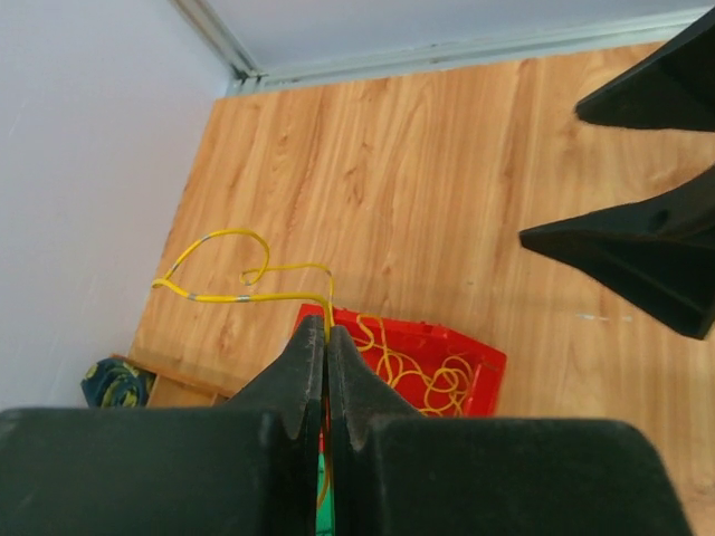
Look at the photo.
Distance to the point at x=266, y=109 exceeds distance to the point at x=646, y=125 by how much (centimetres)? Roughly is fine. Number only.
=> 44
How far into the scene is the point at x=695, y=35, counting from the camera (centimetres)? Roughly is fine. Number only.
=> 19
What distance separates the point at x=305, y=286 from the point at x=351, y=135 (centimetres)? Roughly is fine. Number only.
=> 20
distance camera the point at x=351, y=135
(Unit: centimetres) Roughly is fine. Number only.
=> 60
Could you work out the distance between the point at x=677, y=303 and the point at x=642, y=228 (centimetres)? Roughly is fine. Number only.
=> 5
